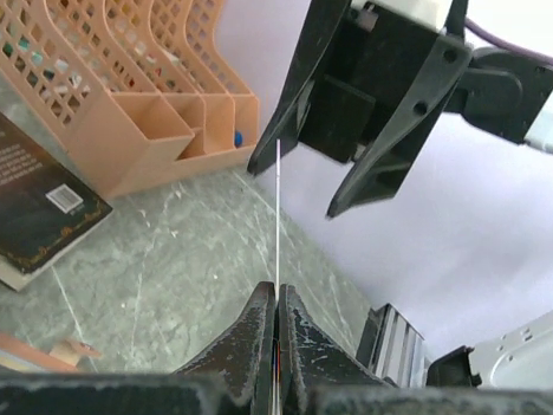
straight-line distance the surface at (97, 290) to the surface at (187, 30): 50 centimeters.
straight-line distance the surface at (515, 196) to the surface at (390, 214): 19 centimeters.
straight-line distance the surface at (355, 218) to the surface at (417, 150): 49 centimeters.
